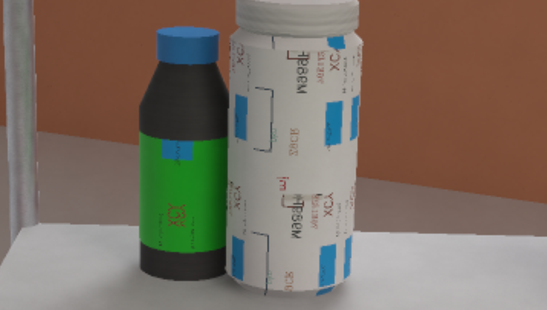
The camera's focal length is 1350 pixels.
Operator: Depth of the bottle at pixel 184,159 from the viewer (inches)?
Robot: 25.5
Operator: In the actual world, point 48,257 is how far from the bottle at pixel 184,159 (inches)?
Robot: 3.9
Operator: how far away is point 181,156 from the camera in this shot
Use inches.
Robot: 25.4
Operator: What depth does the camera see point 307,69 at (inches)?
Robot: 24.0
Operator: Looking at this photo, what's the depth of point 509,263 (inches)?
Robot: 27.7
